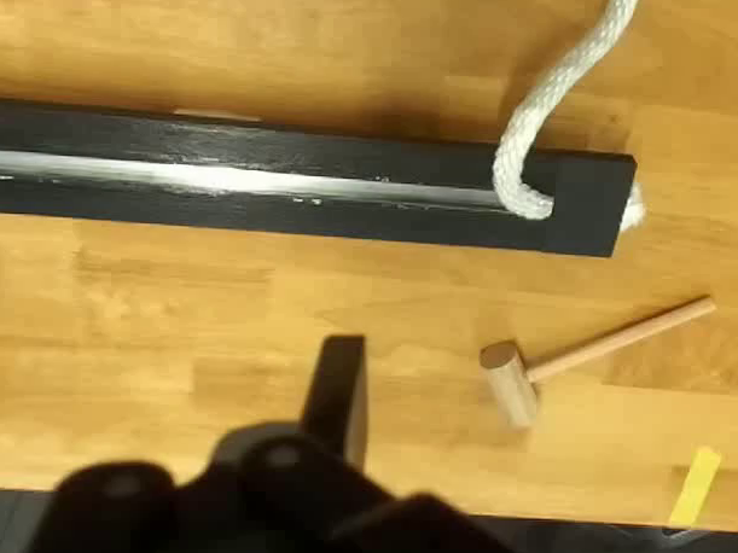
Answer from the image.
### What depth does the camera see the point at [38, 150] at? [mm]
About 526 mm

### Is it the point at [633, 82] or the point at [426, 344] that's closer to the camera?
The point at [633, 82]

### How far from the point at [633, 82] is the point at [426, 344]? [mm]
About 242 mm

### Camera-to-point at [111, 302] range? [mm]
About 641 mm

### Report the depth value at the point at [550, 262]. [mm]
About 636 mm

### i need the depth for the point at [567, 412]
[mm]
About 706 mm

### Give the 3D distance separating the point at [111, 302] and the point at [38, 150]. [mm]
About 147 mm

